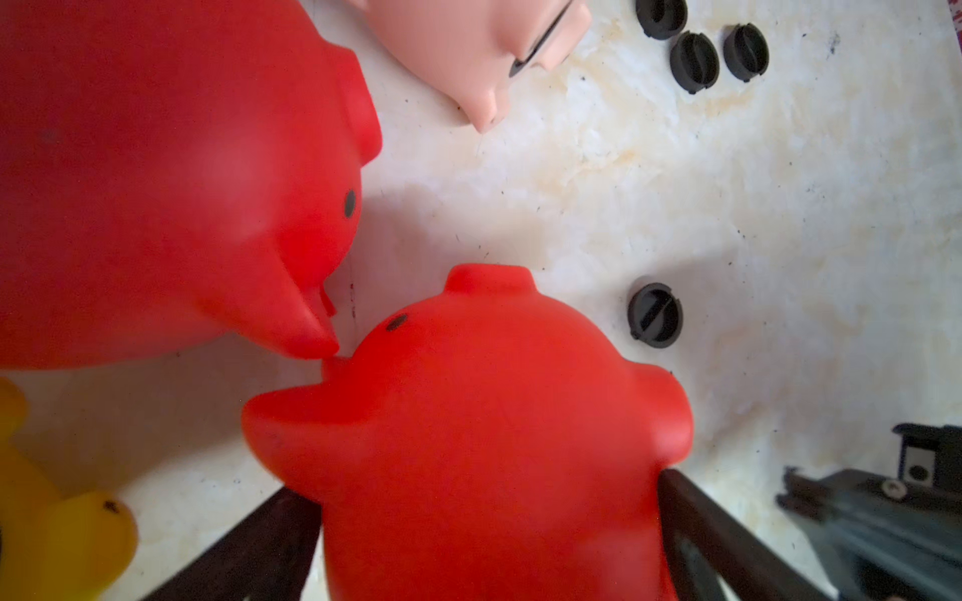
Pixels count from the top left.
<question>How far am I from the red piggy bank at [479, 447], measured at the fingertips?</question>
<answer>3.0 cm.</answer>
